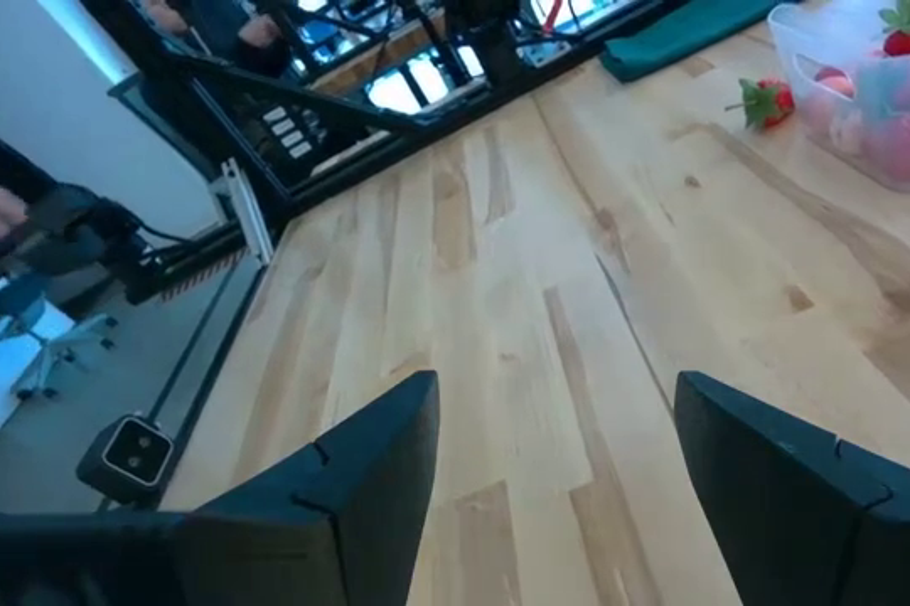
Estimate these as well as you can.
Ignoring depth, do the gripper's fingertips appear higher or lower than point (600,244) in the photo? Lower
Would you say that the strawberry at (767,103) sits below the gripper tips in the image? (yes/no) No
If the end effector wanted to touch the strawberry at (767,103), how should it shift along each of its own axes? Right by 16.5 cm, up by 5.2 cm, forward by 32.3 cm
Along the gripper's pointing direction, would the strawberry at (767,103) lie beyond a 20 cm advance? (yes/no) Yes
